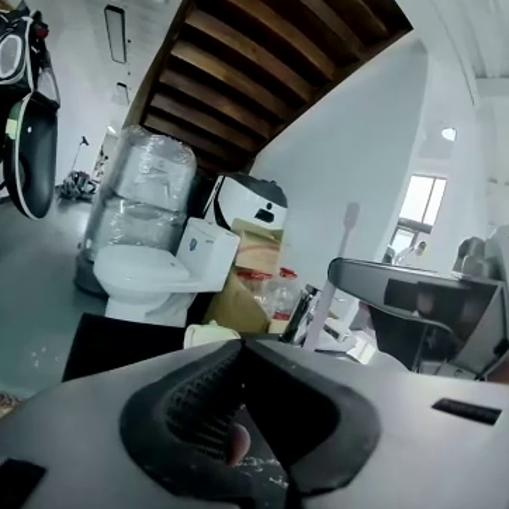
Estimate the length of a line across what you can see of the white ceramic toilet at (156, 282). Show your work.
Actual size ≈ 66.7 cm
Opposite edges: (109, 298), (233, 257)
Size in pixels = sqrt((233 - 109)^2 + (298 - 257)^2) = 131 px
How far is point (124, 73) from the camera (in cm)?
329.9
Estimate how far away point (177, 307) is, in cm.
122.0
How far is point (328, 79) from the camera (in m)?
1.446
